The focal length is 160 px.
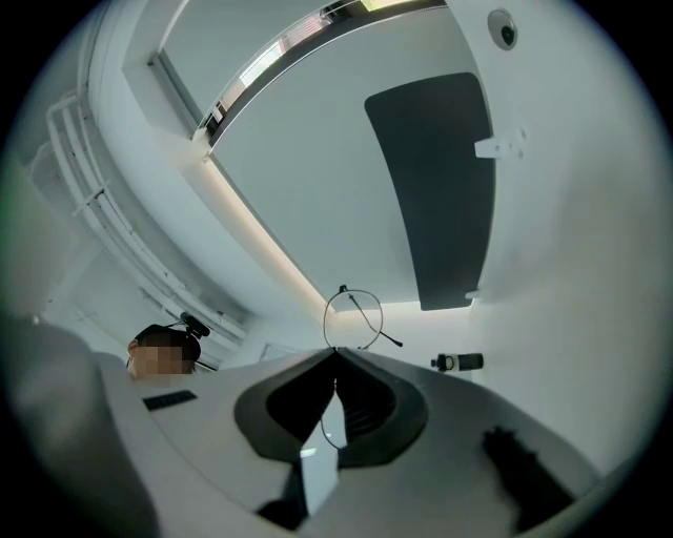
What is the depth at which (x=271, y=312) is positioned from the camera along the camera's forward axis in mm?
1359

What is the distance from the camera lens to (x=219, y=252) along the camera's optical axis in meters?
0.819

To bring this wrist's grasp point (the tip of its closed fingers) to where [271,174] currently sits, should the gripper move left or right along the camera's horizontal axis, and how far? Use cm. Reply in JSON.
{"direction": "left", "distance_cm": 26.0}

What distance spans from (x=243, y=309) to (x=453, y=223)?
6.610 ft

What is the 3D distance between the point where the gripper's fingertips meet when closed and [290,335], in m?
1.363

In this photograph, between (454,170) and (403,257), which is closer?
(454,170)

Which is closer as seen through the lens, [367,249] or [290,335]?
[367,249]

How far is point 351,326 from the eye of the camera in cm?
109.2

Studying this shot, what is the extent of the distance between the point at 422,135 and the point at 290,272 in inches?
36.65

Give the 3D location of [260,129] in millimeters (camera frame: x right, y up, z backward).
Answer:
(-278, 491, -420)

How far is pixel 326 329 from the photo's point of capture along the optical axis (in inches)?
46.39

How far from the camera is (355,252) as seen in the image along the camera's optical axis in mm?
756

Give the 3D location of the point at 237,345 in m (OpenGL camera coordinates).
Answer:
(-1.108, -0.837, -1.459)

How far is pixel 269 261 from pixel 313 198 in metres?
0.463

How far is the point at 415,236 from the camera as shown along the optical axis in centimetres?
42.0

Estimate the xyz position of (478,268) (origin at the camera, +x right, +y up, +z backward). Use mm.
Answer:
(473, 0, -435)

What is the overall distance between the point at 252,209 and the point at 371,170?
58.7 cm

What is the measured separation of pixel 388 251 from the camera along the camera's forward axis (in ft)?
2.295

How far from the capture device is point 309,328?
1254 millimetres

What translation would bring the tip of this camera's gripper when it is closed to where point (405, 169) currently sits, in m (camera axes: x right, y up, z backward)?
(0.151, 0.268, -0.191)

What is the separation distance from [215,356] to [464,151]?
7.900 ft

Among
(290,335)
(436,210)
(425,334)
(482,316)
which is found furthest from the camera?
(290,335)

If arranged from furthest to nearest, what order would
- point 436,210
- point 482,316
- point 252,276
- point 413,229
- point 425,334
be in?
point 252,276 > point 425,334 > point 482,316 > point 413,229 > point 436,210

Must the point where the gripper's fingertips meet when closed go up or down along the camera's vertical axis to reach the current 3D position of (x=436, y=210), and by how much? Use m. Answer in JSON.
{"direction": "up", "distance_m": 0.198}

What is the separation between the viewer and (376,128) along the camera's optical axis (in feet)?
0.816

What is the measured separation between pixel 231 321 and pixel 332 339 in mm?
1213

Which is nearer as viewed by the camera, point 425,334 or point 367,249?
point 367,249
